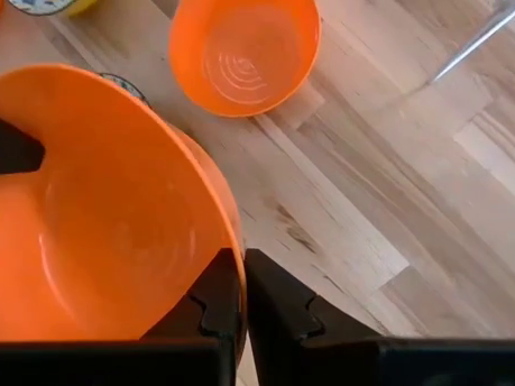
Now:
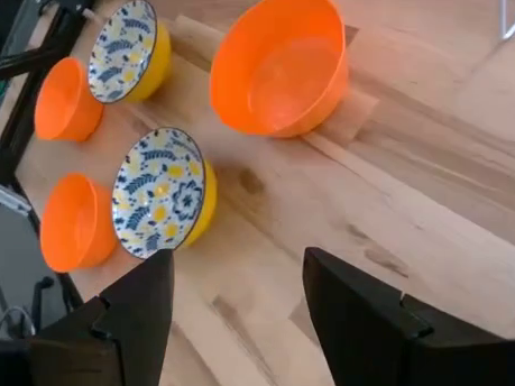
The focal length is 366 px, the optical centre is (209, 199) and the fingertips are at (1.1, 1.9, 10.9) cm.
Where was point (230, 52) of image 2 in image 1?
[193, 3]
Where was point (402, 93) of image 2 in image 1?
[346, 101]
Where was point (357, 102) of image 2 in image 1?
[307, 96]
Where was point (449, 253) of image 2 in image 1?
[348, 240]
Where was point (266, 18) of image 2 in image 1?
out of view
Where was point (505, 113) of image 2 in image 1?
[413, 143]
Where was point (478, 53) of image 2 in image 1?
[410, 85]
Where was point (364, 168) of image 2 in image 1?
[300, 159]
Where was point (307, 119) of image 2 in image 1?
[264, 110]
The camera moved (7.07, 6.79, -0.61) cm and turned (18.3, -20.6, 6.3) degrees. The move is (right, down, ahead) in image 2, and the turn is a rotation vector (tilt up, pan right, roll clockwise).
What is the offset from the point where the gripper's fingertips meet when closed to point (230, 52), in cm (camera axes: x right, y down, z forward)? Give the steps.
Same point in image 1: (193, 3)
Lens distortion: small
Without the rotation = (193, 3) rotated by (-18.3, 20.6, -6.3) degrees = (309, 127)
Shift in x = 309 - 230 = 79 px
Pixels from centre = 309 - 209 = 100 px
Depth = (focal length · move right - pixels from centre · move ahead) / shift = (366 · 7.07 - 100 · (-0.61)) / 79 = (2587.62 - (-61)) / 79 = 2648.62 / 79 = 33.5 cm
Right of the camera ≈ 2.0 cm
Down from the camera ≈ -13.6 cm
Offset = (right, down, depth) - fingertips = (2.0, -13.6, 33.5) - (1.1, 1.9, 10.9) = (0.9, -15.5, 22.6) cm
Is that point where the fingertips would close? no
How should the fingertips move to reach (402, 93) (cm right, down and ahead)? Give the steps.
Same point in image 1: (346, 101)
Lens distortion: small
Without the rotation = (346, 101) rotated by (-18.3, 20.6, -6.3) degrees = (509, 188)
Shift in x = 509 - 402 = 107 px
Pixels from centre = 509 - 209 = 300 px
Depth = (focal length · move right - pixels from centre · move ahead) / shift = (366 · 7.07 - 300 · (-0.61)) / 107 = (2587.62 - (-183)) / 107 = 2770.62 / 107 = 25.9 cm
Right of the camera ≈ 13.8 cm
Down from the camera ≈ -7.6 cm
Offset = (right, down, depth) - fingertips = (13.8, -7.6, 25.9) - (1.1, 1.9, 10.9) = (12.7, -9.5, 15.0) cm
Is that point where the fingertips would close? no
